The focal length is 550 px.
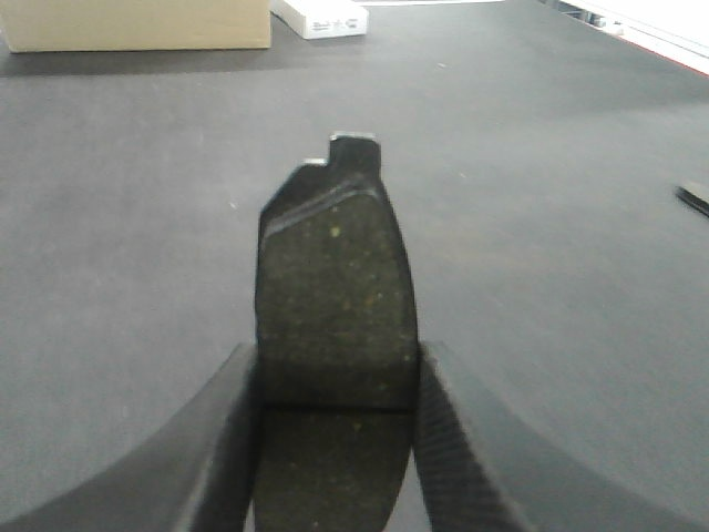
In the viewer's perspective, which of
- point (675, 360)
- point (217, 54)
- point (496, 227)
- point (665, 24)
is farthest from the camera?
point (665, 24)

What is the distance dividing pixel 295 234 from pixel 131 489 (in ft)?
0.186

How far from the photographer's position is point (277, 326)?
115 millimetres

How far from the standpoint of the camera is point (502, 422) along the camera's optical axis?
0.088 meters

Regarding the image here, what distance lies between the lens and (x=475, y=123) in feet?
2.571

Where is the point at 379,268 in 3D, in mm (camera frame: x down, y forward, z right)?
(5, 114, 8)

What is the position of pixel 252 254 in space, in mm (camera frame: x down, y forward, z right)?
(11, 516, -83)

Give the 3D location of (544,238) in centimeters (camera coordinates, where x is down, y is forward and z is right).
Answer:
(-0.4, 55.4, 20.7)

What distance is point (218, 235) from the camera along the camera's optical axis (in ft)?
1.766

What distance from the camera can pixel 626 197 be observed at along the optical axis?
626 millimetres

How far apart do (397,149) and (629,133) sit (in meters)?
0.341

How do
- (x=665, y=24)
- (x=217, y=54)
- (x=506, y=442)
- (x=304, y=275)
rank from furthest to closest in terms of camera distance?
(x=665, y=24) > (x=217, y=54) > (x=304, y=275) > (x=506, y=442)

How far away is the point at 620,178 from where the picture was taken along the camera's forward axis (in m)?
0.661

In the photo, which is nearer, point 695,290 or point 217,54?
point 695,290

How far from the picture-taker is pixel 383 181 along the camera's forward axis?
63.6 cm

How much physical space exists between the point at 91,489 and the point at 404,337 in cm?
6.6

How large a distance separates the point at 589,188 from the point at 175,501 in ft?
2.164

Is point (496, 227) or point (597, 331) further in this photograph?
point (496, 227)

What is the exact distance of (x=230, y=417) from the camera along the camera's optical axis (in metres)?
0.091

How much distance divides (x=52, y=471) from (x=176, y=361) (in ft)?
0.339

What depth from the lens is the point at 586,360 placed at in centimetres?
42.4

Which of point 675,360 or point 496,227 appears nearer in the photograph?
point 675,360

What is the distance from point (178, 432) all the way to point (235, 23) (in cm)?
101.3
